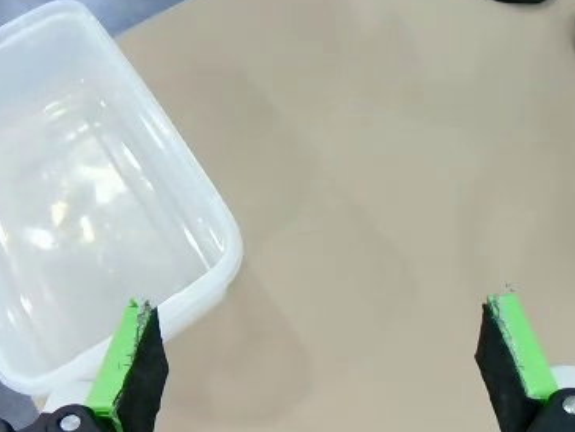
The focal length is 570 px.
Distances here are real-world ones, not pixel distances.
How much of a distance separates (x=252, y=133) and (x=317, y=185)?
8.7 cm

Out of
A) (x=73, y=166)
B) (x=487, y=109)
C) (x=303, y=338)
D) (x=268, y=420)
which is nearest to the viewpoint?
(x=268, y=420)

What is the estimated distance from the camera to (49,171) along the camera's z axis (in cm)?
54.2

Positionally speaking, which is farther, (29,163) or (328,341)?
(29,163)

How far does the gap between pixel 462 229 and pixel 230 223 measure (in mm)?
239

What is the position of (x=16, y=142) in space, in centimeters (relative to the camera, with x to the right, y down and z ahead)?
(-28.8, -7.2, 55.6)

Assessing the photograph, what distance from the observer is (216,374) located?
47.3 cm

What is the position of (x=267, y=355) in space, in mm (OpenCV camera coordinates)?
(-18, 119, 480)

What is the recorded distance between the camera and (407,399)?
1.523 ft

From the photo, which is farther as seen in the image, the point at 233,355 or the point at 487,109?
the point at 487,109

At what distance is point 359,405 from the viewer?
462 millimetres

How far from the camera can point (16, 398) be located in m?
1.326

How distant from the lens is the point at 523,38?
638 millimetres

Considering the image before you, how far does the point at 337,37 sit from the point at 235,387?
398 millimetres

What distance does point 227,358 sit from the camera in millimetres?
479

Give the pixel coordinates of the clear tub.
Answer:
(172, 156)

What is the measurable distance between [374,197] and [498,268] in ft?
0.452

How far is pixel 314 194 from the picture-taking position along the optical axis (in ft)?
1.792
